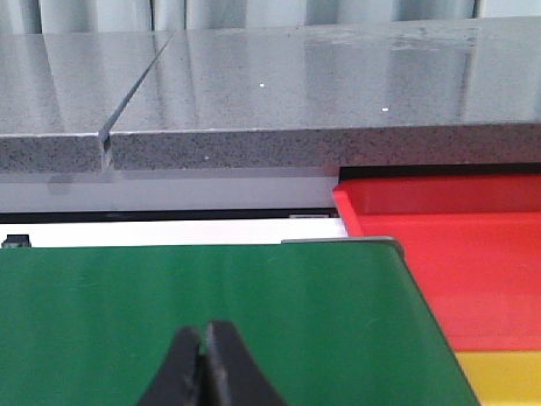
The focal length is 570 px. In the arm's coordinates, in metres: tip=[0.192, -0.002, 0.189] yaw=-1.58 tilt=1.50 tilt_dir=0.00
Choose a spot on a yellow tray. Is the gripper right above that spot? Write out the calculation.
Yellow tray: at (529, 389)
Going straight down, the gripper lands: below the picture
Gap right in the picture: about 0.175 m
Gap up in the picture: about 0.172 m
Picture right, in the arm's axes = (cos(yaw), sin(yaw)) = (cos(-1.58), sin(-1.58)) = (-0.009, -1.000)
Picture up, in the arm's axes = (-sin(yaw), cos(yaw)) = (1.000, -0.009)
Move = gap right * picture right + gap up * picture up = 0.175 * (-0.009, -1.000) + 0.172 * (1.000, -0.009) = (0.170, -0.177) m
Goal = tip + move = (0.192, -0.002) + (0.170, -0.177) = (0.362, -0.179) m
Length of the move = sqrt(0.170^2 + (-0.177)^2) = 0.245 m
Lined up (within 0.02 m)? 0.245 >= 0.02, so no
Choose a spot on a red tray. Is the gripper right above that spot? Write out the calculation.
Red tray: at (458, 251)
Going straight down, the gripper lands: below the picture
Gap right in the picture: about 0.205 m
Gap up in the picture: about 0.345 m
Picture right, in the arm's axes = (cos(yaw), sin(yaw)) = (cos(-1.58), sin(-1.58)) = (-0.009, -1.000)
Picture up, in the arm's axes = (-sin(yaw), cos(yaw)) = (1.000, -0.009)
Move = gap right * picture right + gap up * picture up = 0.205 * (-0.009, -1.000) + 0.345 * (1.000, -0.009) = (0.343, -0.208) m
Goal = tip + move = (0.192, -0.002) + (0.343, -0.208) = (0.535, -0.210) m
Length of the move = sqrt(0.343^2 + (-0.208)^2) = 0.401 m
Lined up (within 0.02 m)? 0.401 >= 0.02, so no
